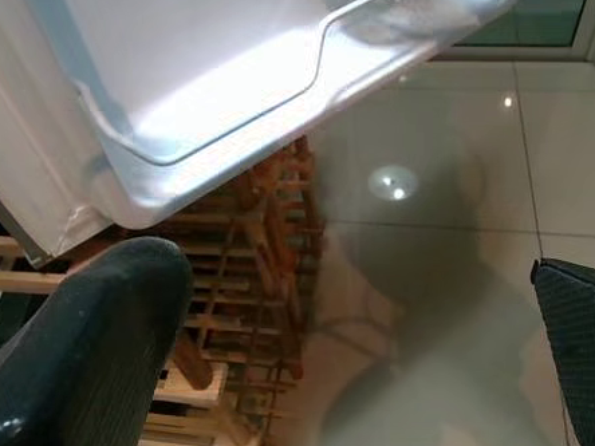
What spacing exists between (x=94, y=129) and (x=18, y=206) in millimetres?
77

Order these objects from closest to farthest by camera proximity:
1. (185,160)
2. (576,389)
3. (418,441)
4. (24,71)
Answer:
(576,389)
(24,71)
(185,160)
(418,441)

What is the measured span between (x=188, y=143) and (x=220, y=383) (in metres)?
0.262

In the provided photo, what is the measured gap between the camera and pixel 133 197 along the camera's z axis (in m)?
0.266

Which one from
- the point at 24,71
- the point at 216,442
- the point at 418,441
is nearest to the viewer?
the point at 24,71

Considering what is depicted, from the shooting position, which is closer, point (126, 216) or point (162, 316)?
point (162, 316)

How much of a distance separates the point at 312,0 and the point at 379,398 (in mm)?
718

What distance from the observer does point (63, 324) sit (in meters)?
0.066

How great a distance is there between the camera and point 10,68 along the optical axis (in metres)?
0.223

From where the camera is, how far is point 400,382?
90.9cm

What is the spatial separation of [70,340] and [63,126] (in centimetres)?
20.2

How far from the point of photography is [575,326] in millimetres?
88

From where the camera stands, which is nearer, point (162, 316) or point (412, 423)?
point (162, 316)

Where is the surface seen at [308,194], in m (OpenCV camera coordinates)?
(0.020, -0.047, 0.938)

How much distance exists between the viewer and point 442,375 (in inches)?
35.74

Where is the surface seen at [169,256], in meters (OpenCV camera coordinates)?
(-0.022, 0.006, 0.096)

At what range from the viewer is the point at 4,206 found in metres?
0.287

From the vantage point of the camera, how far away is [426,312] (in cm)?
98.6

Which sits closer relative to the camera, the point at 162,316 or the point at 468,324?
the point at 162,316

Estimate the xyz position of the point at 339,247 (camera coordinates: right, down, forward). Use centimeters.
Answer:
(8.6, 5.0, 110.7)

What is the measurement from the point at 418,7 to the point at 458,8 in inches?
1.17

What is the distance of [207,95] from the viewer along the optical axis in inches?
12.31

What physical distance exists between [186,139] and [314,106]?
0.234 ft
